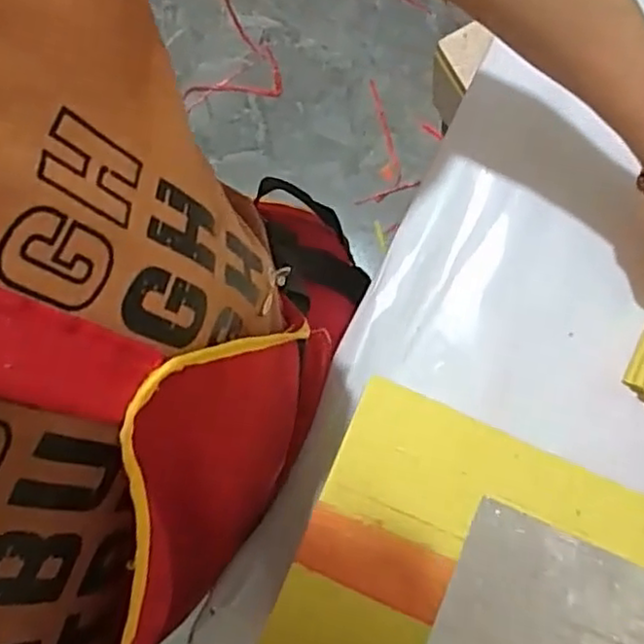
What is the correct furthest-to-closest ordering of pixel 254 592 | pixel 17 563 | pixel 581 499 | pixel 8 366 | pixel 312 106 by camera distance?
pixel 312 106
pixel 254 592
pixel 581 499
pixel 17 563
pixel 8 366

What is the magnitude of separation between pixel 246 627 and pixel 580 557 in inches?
9.21

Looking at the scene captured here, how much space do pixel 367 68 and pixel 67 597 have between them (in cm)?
134.5

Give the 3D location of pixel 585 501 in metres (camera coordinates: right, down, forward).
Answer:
(0.126, 0.084, 0.324)

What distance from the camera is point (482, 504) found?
1.070 feet

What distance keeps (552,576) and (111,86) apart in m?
0.28

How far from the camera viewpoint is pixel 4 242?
170 millimetres

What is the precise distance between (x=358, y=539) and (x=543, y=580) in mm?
88

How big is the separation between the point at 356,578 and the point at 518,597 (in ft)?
0.25

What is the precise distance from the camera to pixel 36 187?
172 millimetres

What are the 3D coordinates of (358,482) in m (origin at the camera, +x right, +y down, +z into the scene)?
(0.019, 0.074, 0.332)

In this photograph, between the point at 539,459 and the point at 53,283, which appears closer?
the point at 53,283

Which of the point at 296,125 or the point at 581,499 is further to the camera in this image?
the point at 296,125

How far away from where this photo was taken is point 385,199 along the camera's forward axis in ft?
4.51

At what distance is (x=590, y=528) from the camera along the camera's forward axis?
1.055ft

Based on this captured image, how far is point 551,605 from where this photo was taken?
321 mm

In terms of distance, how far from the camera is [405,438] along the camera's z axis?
33.5cm

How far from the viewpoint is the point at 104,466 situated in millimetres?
217

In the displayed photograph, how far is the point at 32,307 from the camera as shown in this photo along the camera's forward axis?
0.18 m

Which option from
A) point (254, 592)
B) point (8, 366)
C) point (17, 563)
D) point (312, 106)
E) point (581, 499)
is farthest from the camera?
point (312, 106)

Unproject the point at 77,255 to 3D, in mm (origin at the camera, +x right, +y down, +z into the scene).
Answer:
(-65, -19, 185)

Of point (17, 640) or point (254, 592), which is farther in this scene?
point (254, 592)

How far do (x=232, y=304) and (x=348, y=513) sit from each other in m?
0.13
